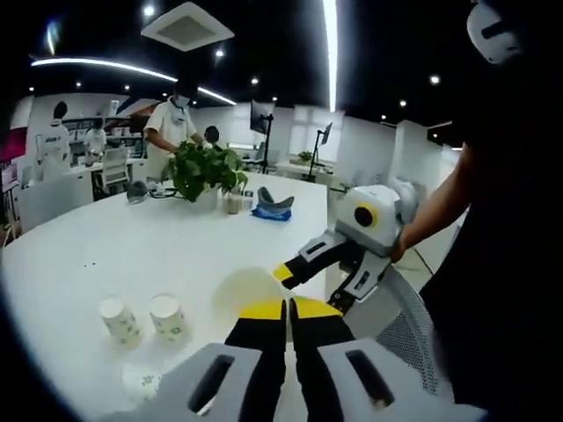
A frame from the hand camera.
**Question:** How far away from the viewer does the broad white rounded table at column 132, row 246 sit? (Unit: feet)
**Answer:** 1.4 feet or so.

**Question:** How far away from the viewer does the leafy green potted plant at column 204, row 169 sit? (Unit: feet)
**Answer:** 2.3 feet or so.

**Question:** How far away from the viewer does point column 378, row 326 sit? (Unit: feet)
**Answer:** 0.8 feet or so.

